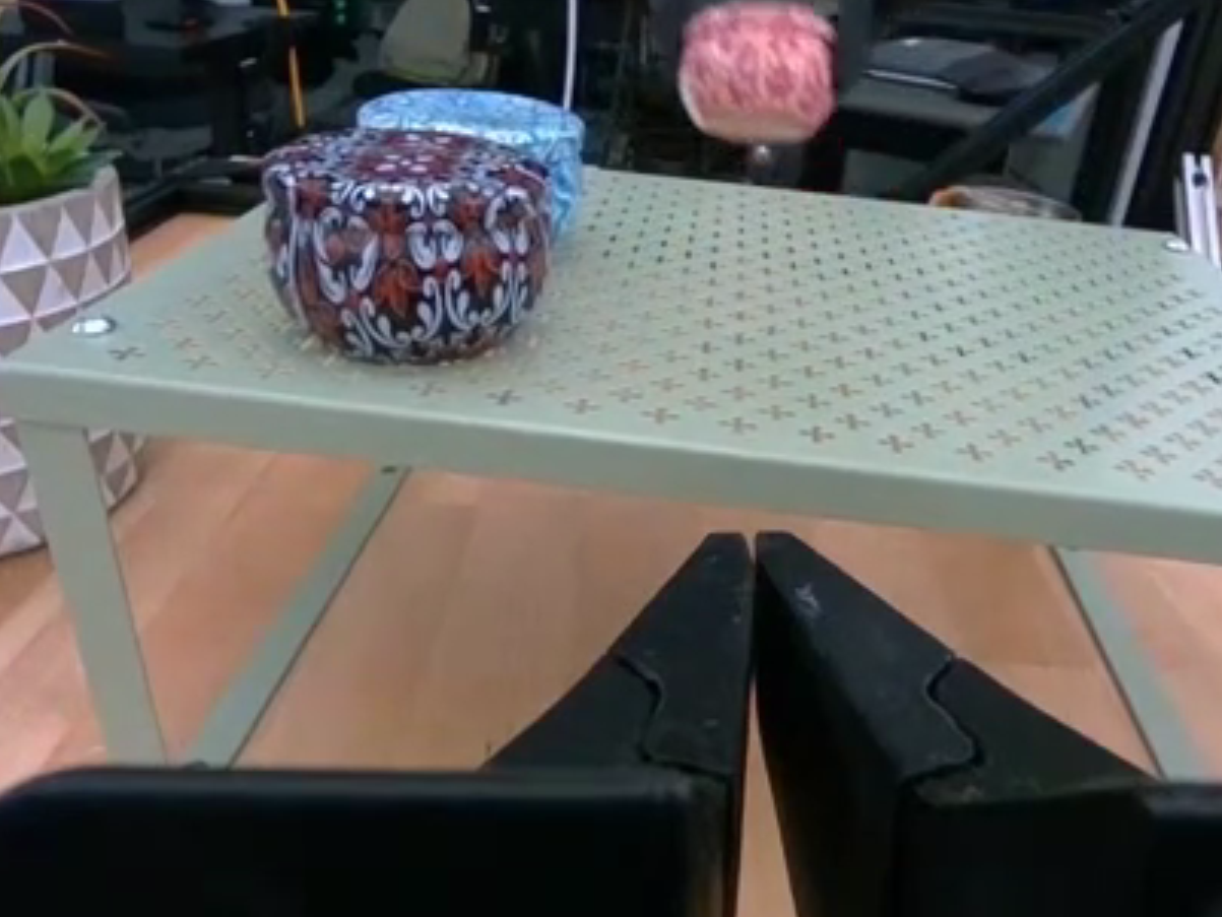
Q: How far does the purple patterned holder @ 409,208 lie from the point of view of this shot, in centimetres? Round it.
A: It's 18 centimetres away.
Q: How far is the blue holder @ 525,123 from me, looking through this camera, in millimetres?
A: Approximately 250 millimetres.
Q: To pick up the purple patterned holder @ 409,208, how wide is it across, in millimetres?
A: It's about 54 millimetres across.
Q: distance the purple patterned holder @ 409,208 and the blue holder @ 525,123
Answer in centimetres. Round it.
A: It's about 8 centimetres.
